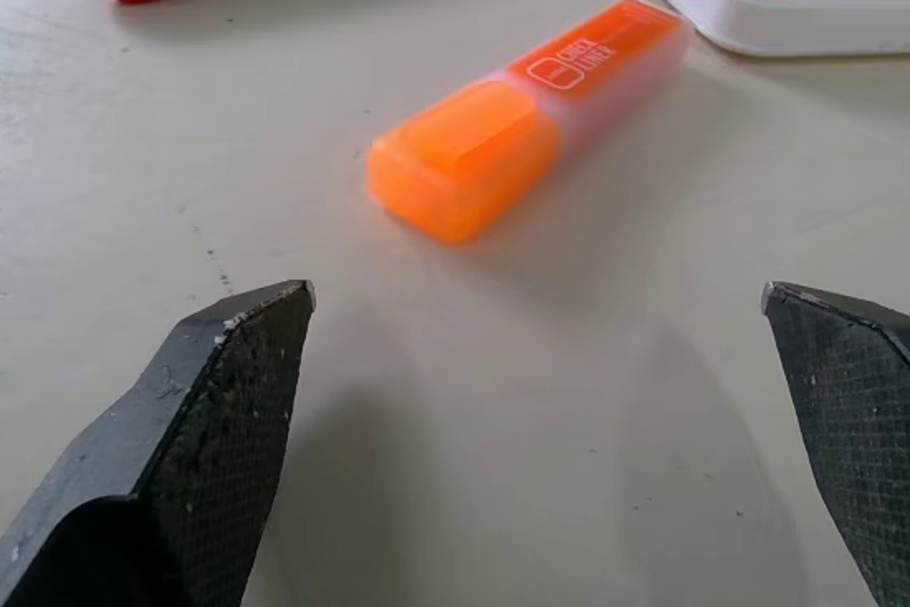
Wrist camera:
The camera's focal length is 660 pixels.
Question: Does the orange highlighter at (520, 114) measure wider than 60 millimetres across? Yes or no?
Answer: no

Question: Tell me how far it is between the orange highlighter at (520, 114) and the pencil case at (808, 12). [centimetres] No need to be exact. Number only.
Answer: 11

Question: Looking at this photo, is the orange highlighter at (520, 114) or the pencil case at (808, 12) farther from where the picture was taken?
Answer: pencil case

